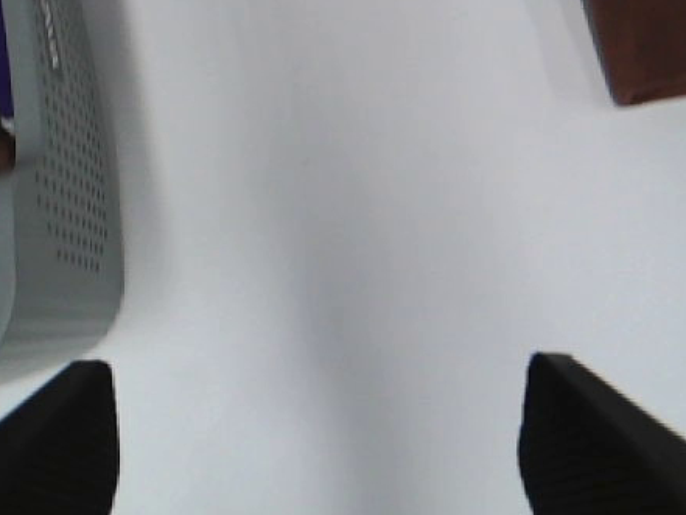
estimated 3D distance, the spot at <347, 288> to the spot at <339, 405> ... 6.7 cm
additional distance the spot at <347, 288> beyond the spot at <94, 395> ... 34.7 cm
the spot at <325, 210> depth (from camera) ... 46.0 cm
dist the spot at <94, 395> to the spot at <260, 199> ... 35.6 cm
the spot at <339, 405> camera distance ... 44.7 cm
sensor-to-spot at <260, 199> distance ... 46.0 cm
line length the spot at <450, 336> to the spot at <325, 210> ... 10.4 cm
